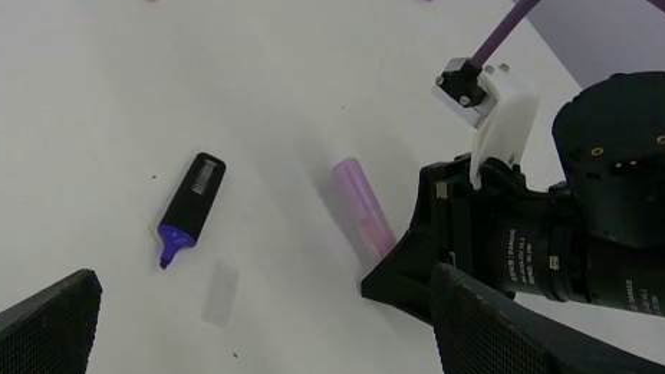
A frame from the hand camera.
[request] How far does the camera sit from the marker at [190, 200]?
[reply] 38.4 centimeters
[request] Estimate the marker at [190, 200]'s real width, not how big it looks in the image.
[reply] 2.6 centimeters
